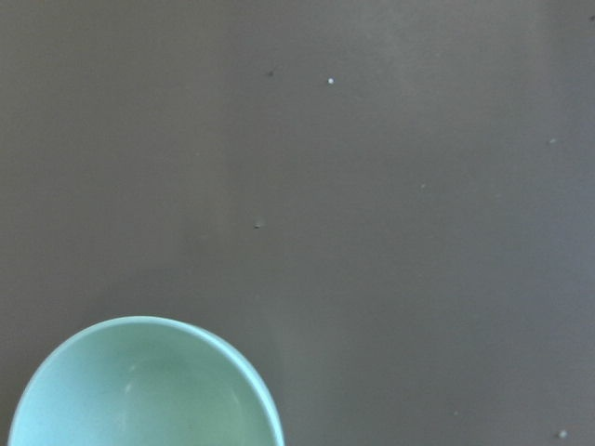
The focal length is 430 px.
Work out whether the point at (x=259, y=26) or the point at (x=470, y=367) is the more distant one. The more distant is the point at (x=259, y=26).
